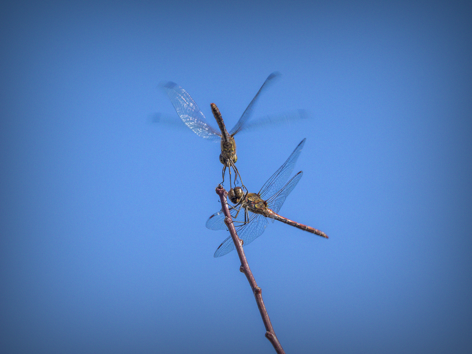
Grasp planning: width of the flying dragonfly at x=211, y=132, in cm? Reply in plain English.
The true width of the flying dragonfly at x=211, y=132 is 5.0 centimeters.
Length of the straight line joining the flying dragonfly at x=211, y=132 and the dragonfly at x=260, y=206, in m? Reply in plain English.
The straight-line distance between the flying dragonfly at x=211, y=132 and the dragonfly at x=260, y=206 is 0.035 meters.
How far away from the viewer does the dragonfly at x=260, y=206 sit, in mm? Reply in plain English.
The range from the camera to the dragonfly at x=260, y=206 is 158 millimeters.
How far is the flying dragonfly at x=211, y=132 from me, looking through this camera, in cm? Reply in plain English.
The range from the camera to the flying dragonfly at x=211, y=132 is 15.3 centimeters.
